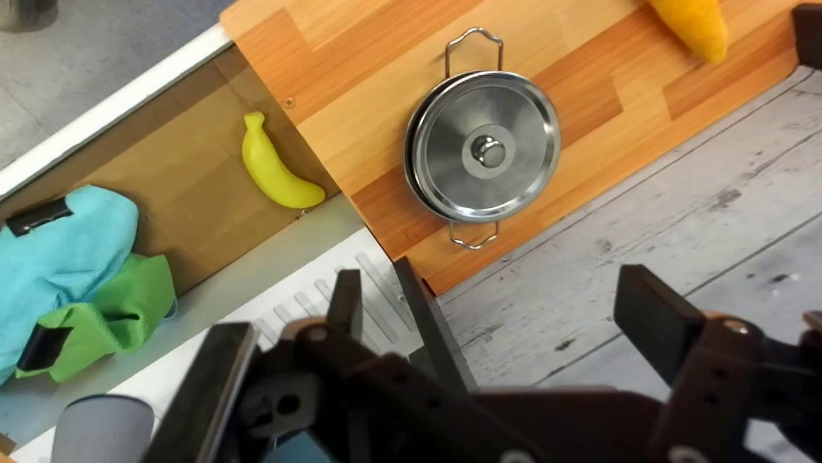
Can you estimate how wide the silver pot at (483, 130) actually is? roughly 9.6 cm
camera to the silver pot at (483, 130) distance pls Maybe 28.4 cm.
